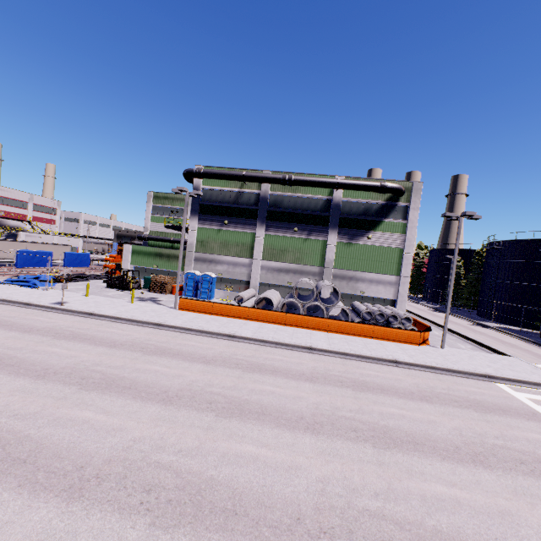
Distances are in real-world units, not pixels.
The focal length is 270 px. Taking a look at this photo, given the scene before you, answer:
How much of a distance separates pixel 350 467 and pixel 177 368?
7.98 meters

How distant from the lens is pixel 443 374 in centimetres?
1530

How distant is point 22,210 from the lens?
68.3 meters

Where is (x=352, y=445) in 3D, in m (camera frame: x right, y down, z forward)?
(2.47, 5.28, 8.19)

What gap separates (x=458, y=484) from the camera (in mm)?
7086

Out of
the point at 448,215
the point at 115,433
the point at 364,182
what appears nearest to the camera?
the point at 115,433

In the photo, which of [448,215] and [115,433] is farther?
[448,215]

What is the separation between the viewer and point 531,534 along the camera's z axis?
19.3ft

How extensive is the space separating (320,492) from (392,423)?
4.62 m

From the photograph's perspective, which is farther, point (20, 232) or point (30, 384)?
point (20, 232)

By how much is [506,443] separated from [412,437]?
340cm

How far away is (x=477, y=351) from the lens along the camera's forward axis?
22.4 metres

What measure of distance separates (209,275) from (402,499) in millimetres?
25589

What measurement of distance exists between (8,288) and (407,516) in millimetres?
30888

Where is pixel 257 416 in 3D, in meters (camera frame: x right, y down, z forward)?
(-0.44, 4.91, 9.11)

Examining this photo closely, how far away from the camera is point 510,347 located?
24.6 m

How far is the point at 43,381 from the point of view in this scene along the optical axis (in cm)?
970

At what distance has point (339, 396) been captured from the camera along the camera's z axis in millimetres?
11172

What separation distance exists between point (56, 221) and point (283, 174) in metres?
79.8

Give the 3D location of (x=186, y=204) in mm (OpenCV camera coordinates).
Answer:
(-6918, -5458, 22250)

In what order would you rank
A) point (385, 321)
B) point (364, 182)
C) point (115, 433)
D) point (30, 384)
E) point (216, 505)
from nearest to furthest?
point (216, 505) < point (115, 433) < point (30, 384) < point (385, 321) < point (364, 182)

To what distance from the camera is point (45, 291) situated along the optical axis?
23.8m
